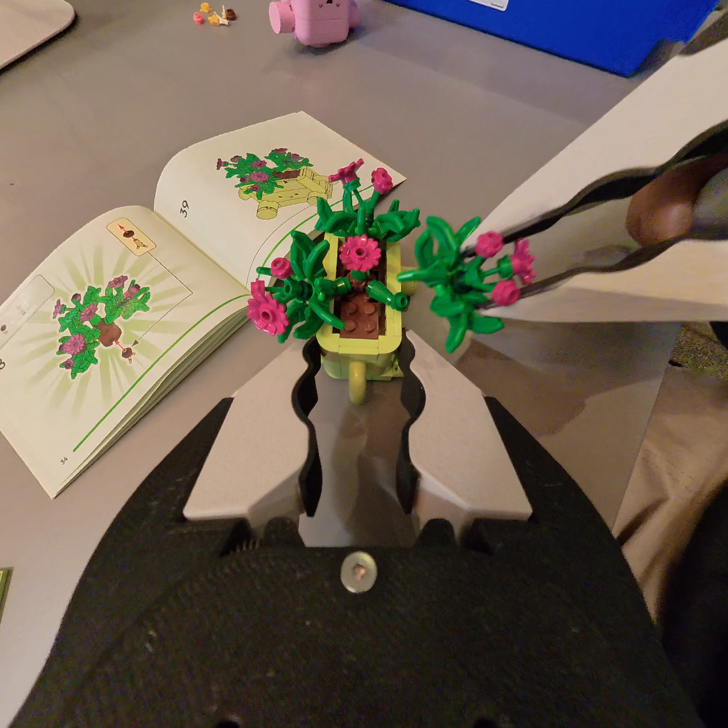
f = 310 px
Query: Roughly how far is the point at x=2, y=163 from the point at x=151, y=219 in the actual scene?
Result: 5.5 inches
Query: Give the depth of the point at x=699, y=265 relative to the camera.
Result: 3.1 inches
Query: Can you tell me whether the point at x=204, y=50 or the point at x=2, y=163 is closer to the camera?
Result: the point at x=2, y=163
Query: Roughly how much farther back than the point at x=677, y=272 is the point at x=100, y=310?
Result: 3.2 inches
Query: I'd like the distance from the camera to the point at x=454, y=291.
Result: 4.0 inches
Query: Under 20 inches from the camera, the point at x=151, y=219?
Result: yes
